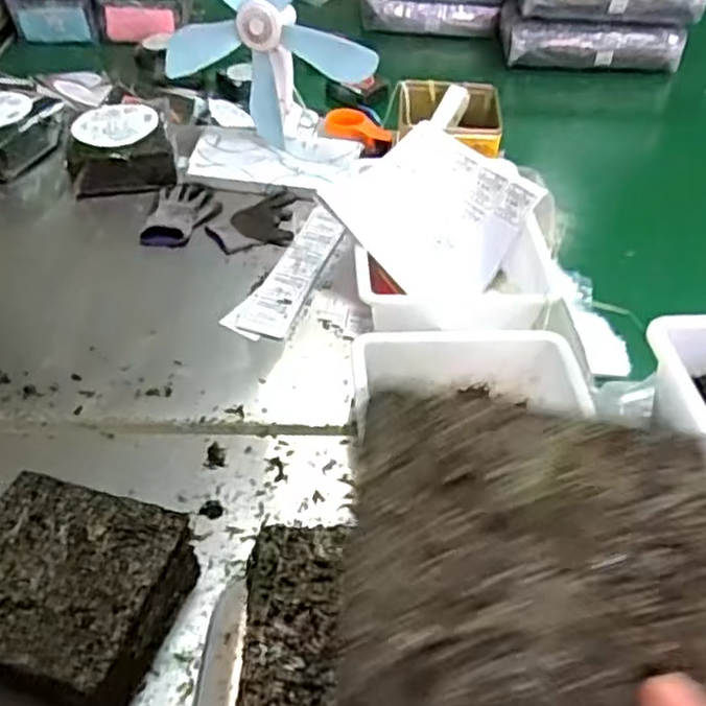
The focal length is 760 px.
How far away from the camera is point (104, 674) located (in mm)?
661

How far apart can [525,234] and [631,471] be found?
812 millimetres

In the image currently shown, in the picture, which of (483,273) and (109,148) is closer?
(483,273)

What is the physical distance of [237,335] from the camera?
1.104m

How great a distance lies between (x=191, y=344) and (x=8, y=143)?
0.621m

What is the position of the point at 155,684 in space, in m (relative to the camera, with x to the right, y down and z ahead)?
(-0.194, 0.325, 0.740)

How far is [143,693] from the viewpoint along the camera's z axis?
2.408 feet

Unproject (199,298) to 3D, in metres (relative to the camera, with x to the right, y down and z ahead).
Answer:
(-0.233, -0.083, 1.150)

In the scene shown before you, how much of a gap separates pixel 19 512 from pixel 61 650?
16.2 cm

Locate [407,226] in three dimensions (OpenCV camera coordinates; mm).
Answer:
(88, -203, 1208)

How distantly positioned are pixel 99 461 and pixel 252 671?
55.8cm

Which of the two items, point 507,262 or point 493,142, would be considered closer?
point 507,262

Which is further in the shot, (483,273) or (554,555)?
(483,273)

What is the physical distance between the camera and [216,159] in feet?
4.575

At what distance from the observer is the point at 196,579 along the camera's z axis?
2.674ft

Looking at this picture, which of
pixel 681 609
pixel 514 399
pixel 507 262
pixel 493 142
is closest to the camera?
pixel 681 609

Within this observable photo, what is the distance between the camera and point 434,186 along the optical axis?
121.6cm

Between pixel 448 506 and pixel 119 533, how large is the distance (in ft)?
1.624

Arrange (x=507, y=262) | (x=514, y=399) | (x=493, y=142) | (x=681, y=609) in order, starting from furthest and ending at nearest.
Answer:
(x=493, y=142)
(x=507, y=262)
(x=514, y=399)
(x=681, y=609)

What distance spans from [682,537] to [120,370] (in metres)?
0.833

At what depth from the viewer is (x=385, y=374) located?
0.963 metres

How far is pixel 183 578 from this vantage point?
0.795m

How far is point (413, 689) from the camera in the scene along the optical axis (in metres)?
0.315
